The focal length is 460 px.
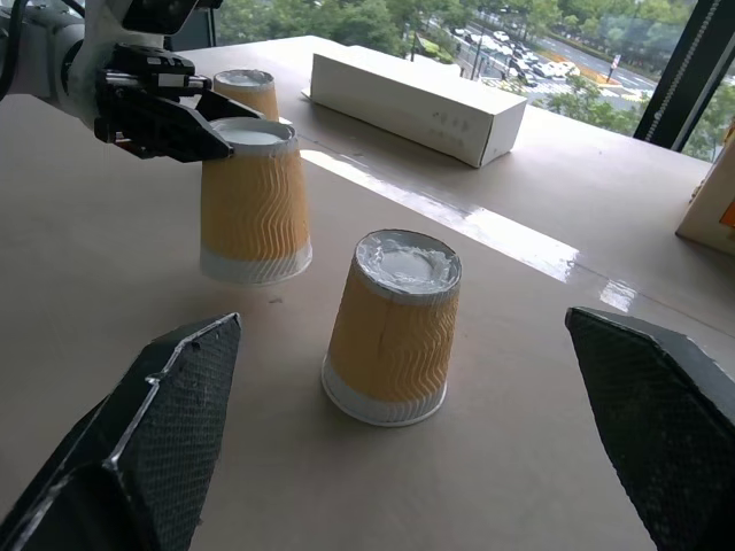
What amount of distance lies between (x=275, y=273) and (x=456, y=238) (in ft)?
0.57

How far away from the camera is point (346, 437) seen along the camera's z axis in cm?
23.1

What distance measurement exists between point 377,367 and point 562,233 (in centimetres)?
26.7

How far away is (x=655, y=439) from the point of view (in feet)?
0.23

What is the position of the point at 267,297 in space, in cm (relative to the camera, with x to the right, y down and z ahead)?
(-6.4, 1.5, 31.1)

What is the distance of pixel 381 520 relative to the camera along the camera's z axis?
0.20m

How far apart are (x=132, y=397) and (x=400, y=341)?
0.545ft

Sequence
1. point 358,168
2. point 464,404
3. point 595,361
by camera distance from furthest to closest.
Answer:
1. point 358,168
2. point 464,404
3. point 595,361

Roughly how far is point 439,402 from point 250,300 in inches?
5.55

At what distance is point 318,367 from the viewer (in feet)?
0.87

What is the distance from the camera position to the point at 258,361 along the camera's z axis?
26.6cm

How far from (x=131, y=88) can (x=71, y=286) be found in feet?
0.45

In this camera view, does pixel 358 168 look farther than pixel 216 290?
Yes

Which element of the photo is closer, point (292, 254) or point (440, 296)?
point (440, 296)

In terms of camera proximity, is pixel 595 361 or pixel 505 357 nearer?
pixel 595 361

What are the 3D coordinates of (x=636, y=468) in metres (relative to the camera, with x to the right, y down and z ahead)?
(0.047, 0.033, 0.076)

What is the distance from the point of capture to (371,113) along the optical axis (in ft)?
1.90

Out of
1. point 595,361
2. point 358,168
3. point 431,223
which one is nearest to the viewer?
point 595,361

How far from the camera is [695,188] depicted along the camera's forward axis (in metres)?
0.51

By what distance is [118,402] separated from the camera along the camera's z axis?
0.06 meters

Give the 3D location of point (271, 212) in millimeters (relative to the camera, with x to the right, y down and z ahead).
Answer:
(-54, -39, 274)

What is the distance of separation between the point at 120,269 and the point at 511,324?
0.910ft

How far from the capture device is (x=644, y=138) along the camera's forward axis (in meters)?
0.75
